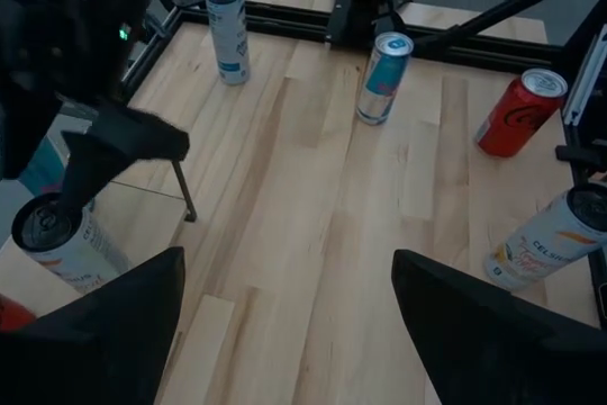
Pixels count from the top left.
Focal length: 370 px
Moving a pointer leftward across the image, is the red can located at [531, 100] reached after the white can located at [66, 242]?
no
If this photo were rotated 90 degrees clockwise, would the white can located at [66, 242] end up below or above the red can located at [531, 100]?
above
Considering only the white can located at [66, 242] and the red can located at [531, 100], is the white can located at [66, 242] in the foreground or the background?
the foreground
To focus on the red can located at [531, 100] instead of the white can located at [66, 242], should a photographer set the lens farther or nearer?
farther
